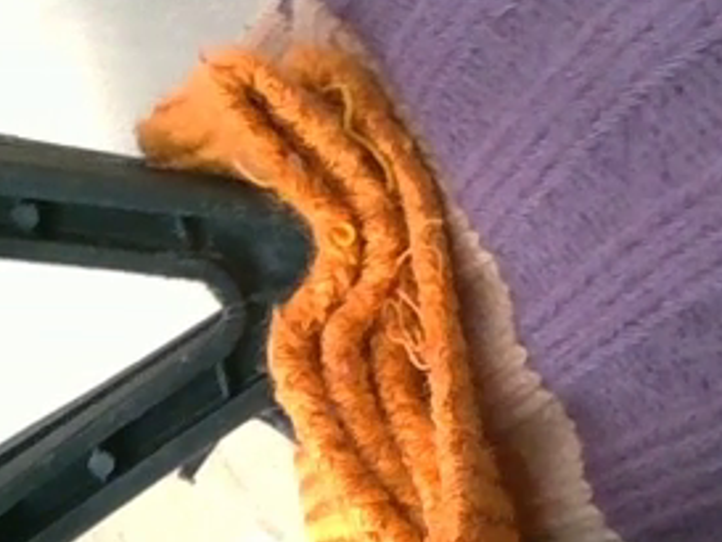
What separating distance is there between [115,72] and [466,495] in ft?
0.398

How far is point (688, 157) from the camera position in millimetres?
75

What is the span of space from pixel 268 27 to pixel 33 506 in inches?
2.37

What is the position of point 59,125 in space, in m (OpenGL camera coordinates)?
(-0.061, 0.030, -0.217)

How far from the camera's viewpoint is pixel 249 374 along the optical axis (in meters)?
0.112

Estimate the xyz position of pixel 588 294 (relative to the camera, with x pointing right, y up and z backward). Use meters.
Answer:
(0.018, -0.002, -0.083)

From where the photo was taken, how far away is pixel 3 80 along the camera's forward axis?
0.807 ft

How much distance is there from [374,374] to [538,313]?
0.016 metres

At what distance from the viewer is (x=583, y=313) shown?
0.084m

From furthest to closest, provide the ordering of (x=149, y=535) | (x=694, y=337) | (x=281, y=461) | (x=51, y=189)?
1. (x=149, y=535)
2. (x=281, y=461)
3. (x=51, y=189)
4. (x=694, y=337)

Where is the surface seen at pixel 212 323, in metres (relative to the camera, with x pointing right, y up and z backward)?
(-0.015, -0.006, -0.111)

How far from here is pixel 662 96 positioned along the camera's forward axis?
2.97 inches

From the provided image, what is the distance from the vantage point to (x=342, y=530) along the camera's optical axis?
9.1cm

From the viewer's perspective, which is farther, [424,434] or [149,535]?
[149,535]

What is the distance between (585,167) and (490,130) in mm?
11

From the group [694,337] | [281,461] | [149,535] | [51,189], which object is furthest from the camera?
[149,535]

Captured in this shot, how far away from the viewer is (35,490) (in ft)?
0.353

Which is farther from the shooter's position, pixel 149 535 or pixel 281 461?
pixel 149 535

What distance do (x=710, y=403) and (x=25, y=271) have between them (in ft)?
0.784

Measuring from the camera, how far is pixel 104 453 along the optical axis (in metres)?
0.109

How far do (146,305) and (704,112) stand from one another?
14.7 cm

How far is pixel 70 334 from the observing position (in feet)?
0.860
